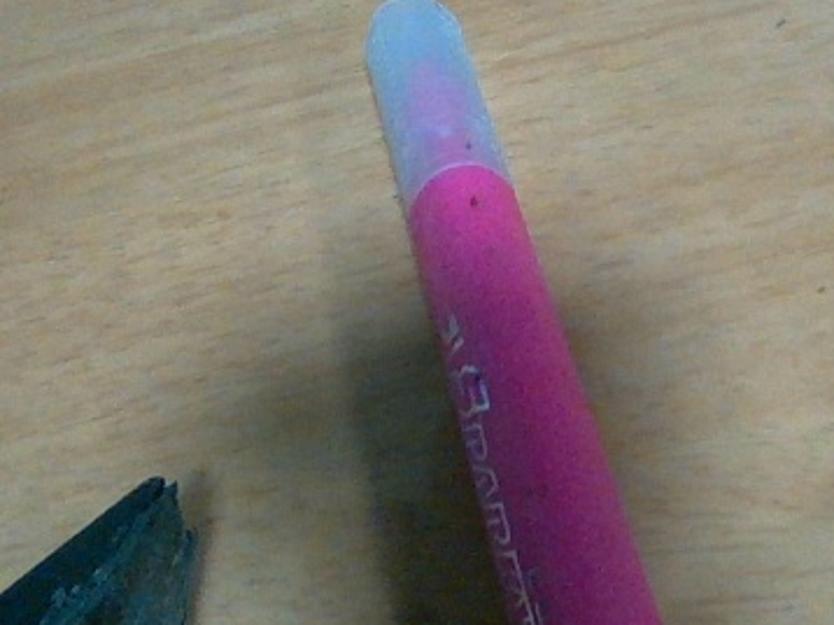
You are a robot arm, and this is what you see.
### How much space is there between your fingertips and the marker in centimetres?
1.3 cm

